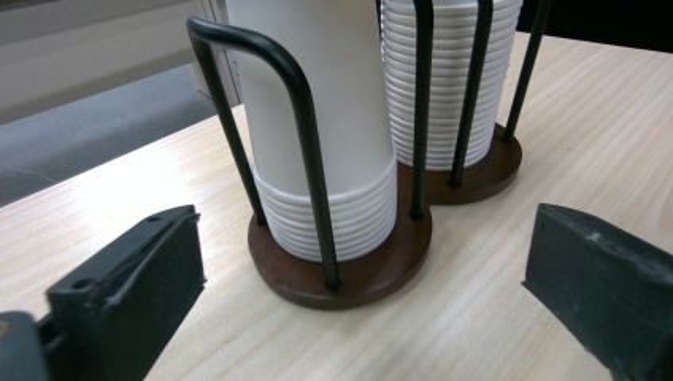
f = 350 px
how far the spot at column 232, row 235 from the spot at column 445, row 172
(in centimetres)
14.0 cm

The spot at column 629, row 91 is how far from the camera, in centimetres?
30.2 cm

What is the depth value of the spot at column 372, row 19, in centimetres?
12.5 cm

